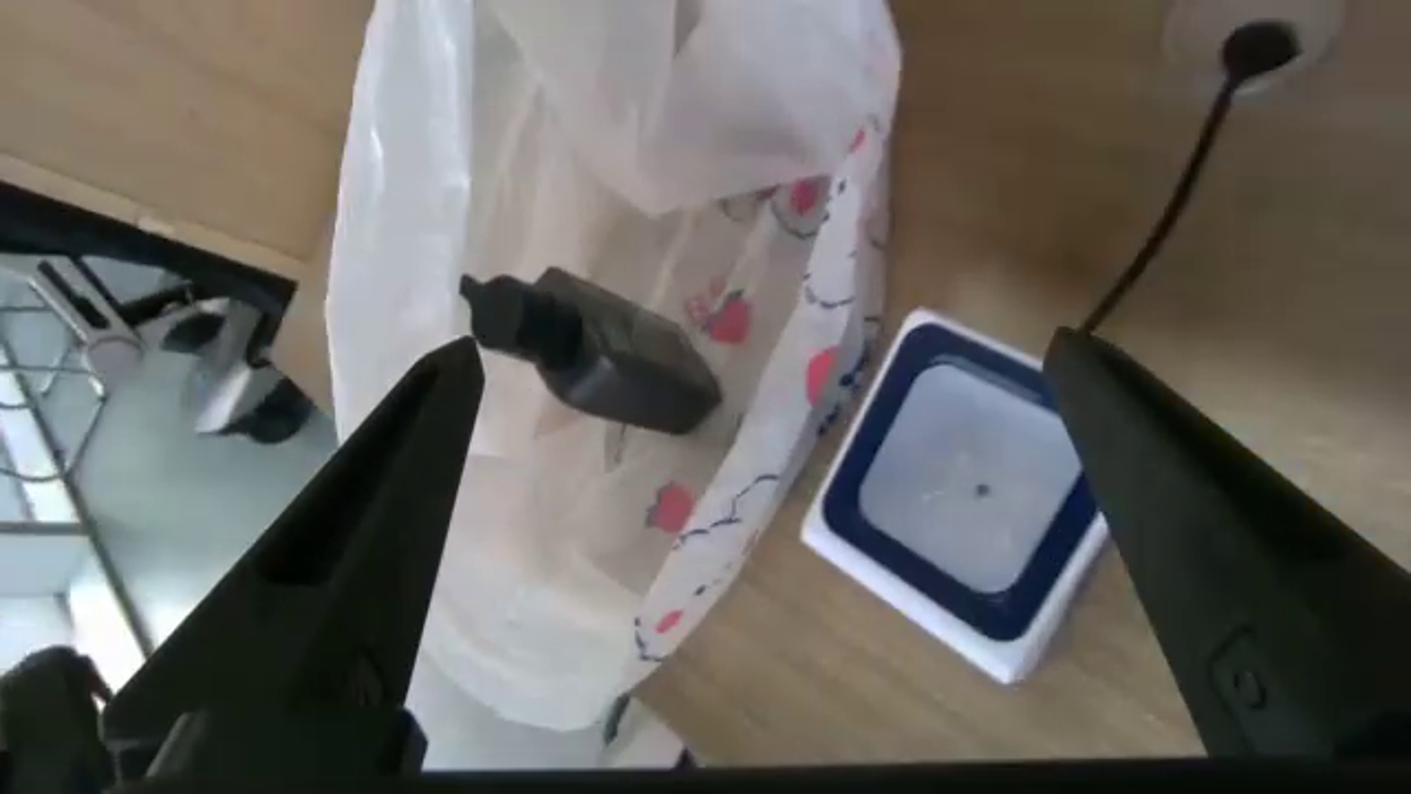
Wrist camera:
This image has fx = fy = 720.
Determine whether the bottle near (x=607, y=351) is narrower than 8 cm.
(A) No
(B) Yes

(B) Yes

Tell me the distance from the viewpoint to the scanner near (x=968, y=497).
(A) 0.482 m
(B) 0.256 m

(B) 0.256 m

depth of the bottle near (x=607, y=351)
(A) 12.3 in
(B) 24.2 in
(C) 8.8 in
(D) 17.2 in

(A) 12.3 in

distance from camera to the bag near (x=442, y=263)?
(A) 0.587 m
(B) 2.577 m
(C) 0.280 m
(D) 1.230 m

(C) 0.280 m

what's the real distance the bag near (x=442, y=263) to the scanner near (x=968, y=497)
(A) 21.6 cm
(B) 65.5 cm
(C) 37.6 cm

(A) 21.6 cm

